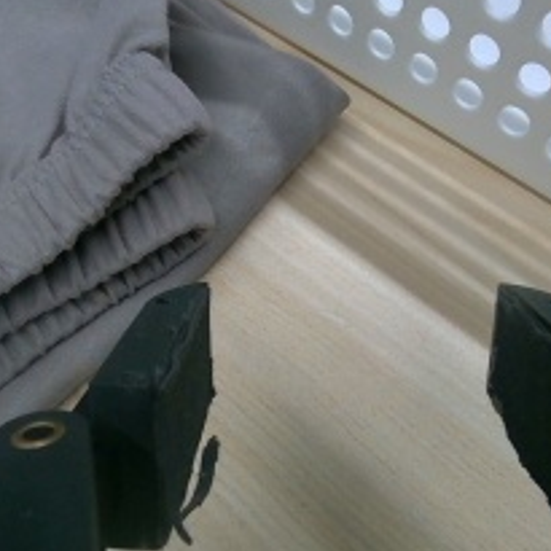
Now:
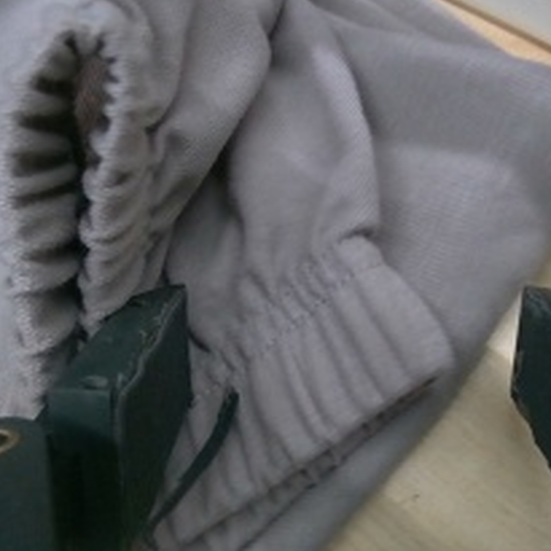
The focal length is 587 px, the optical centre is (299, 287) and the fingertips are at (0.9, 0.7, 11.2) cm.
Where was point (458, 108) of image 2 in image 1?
[231, 76]
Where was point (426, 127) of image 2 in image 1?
[209, 88]
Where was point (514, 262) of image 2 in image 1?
[260, 173]
